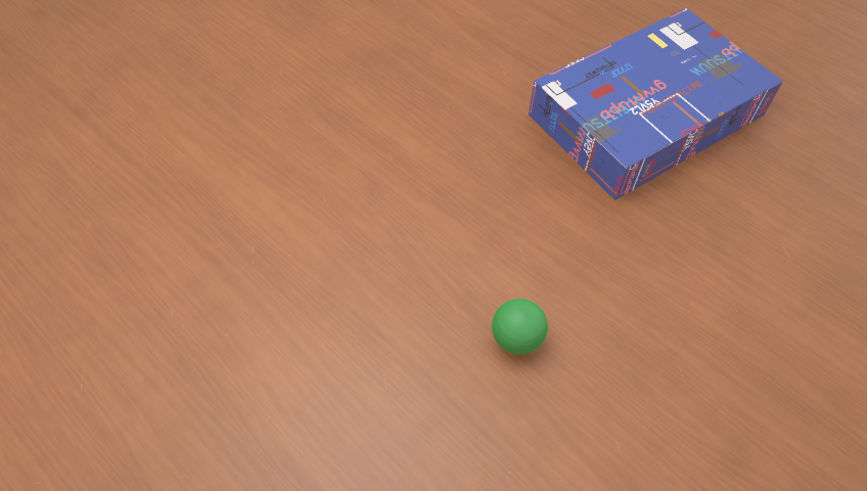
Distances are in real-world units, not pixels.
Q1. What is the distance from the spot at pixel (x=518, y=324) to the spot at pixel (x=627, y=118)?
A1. 8.5 in

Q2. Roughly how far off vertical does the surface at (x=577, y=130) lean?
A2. 1°

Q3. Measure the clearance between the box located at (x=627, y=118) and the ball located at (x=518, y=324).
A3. 5.4 in

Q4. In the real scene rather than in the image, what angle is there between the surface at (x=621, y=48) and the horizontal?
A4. 0°

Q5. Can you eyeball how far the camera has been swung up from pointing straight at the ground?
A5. 34°

